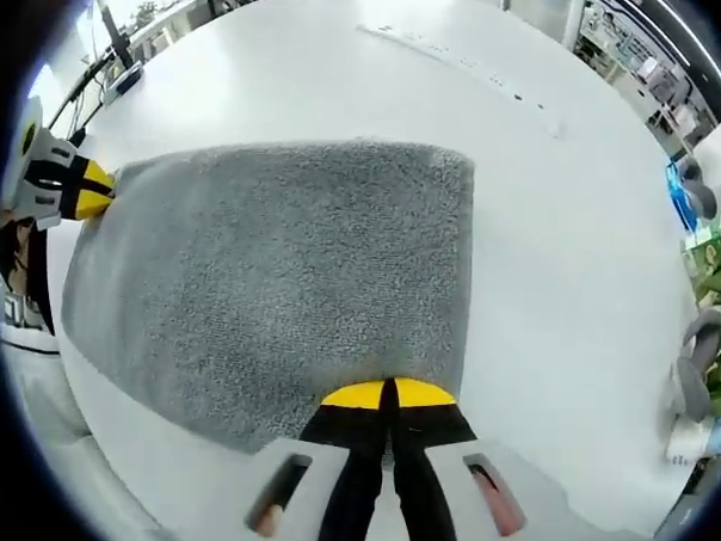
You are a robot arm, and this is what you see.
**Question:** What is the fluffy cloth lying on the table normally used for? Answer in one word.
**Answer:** Drying

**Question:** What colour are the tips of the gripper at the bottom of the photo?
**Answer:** Yellow

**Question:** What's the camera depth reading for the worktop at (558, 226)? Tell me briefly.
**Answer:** Looks like 148 mm.

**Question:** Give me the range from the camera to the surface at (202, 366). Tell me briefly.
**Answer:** 114 mm.

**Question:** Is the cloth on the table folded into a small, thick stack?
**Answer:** No, it's spread out

